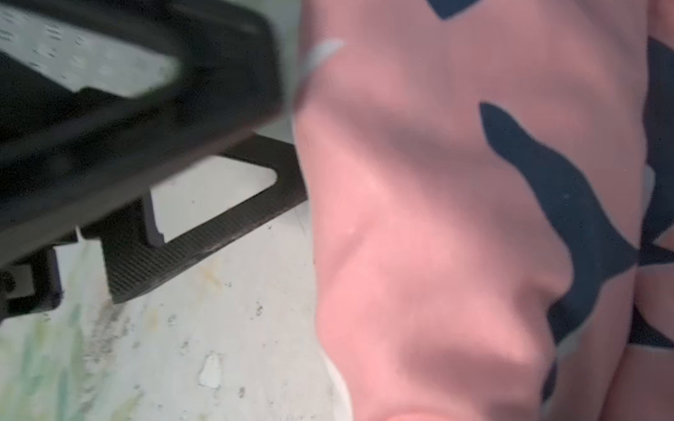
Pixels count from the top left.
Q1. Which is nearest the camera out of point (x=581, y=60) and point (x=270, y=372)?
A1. point (x=581, y=60)

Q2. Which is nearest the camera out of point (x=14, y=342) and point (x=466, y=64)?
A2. point (x=466, y=64)

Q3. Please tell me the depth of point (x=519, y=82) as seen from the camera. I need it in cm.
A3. 7.9 cm

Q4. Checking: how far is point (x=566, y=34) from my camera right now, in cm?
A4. 8.1 cm

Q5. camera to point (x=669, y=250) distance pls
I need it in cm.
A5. 8.9 cm

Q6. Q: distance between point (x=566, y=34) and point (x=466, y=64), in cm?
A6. 2.3 cm

